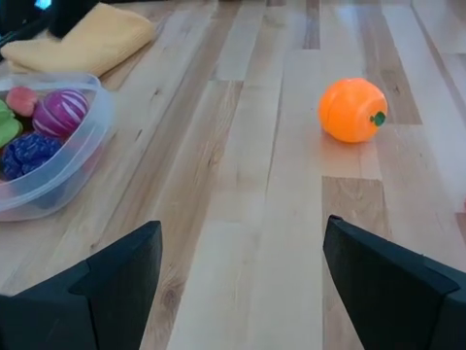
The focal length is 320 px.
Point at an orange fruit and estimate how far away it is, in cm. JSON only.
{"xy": [352, 110], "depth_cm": 26.1}
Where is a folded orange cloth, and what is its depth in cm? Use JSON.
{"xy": [83, 39], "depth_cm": 46.1}
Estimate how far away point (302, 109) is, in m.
0.335
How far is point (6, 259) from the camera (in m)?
0.246
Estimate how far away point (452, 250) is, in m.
0.211
